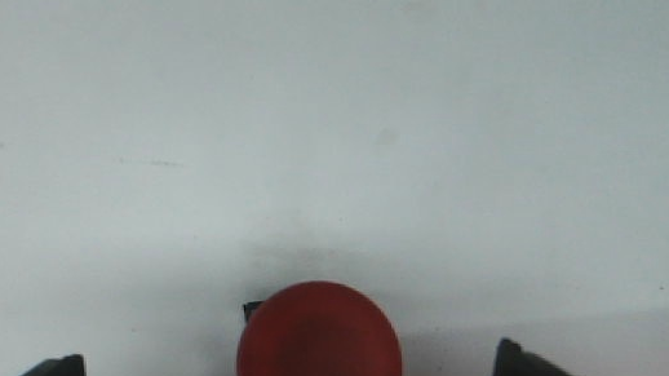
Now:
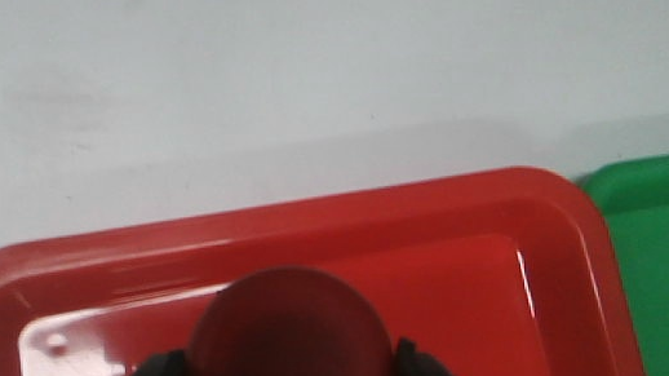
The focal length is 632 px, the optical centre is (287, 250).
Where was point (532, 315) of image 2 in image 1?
out of view
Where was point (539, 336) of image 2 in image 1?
out of view
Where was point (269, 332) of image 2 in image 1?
moved
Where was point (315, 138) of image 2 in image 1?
[601, 311]
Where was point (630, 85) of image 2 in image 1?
out of view
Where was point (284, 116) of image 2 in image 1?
[565, 282]
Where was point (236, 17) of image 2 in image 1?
[512, 157]
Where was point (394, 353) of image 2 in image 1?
on the gripper
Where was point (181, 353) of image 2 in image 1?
on the gripper
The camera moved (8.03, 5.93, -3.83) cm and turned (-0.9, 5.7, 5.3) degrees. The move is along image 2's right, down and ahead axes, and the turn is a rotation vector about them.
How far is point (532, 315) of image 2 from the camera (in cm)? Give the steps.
Same point in image 1: out of view, so can't triangulate
Depth ≈ 28.8 cm
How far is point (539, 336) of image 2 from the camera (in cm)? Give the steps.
Same point in image 1: out of view, so can't triangulate
Depth ≈ 28.7 cm
